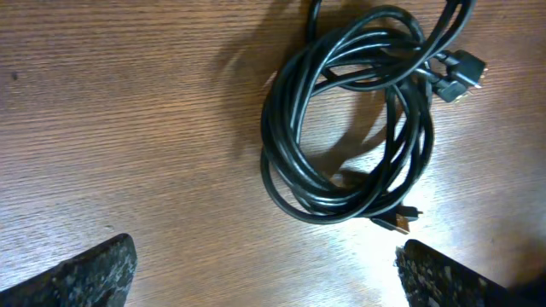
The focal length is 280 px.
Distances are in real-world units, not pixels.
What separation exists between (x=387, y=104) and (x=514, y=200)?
19.0 cm

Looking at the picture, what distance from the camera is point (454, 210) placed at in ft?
0.809

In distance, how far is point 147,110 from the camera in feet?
0.502

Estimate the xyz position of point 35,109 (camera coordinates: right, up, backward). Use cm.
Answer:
(-12.1, 2.3, -13.9)

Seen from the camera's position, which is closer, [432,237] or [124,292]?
[124,292]

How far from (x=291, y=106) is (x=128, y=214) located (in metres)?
0.119

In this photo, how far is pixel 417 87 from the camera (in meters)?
0.176

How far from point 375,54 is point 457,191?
0.516 ft

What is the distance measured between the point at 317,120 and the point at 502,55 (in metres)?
0.153

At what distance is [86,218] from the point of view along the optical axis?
163 mm

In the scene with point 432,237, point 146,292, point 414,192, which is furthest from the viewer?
point 432,237

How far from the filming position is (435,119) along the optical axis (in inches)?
8.18

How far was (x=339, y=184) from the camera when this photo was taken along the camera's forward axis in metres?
0.204

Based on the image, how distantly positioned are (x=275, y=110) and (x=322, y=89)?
0.038 metres

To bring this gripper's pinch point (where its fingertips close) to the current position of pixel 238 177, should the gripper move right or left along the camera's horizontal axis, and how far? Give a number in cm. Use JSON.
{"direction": "left", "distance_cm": 2.2}

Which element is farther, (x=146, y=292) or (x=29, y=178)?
(x=146, y=292)

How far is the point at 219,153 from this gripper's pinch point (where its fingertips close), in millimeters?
90

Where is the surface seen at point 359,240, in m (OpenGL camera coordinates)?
(0.071, -0.071, -0.227)

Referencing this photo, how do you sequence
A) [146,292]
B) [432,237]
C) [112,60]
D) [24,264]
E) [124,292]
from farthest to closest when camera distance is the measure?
[432,237], [146,292], [24,264], [112,60], [124,292]

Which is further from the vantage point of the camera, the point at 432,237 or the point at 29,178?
the point at 432,237

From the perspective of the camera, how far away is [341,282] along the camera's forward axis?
0.238 metres

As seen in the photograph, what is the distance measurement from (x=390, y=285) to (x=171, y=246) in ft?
0.657

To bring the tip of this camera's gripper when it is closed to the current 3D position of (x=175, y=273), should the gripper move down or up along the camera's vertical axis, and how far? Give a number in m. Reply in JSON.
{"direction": "down", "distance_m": 0.049}

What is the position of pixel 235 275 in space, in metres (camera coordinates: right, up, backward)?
(-0.029, -0.091, -0.205)

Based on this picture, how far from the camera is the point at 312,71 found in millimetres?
144

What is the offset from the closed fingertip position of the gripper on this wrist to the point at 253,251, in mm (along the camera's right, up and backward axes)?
(-14, -37, -107)

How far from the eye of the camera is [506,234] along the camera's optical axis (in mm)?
279
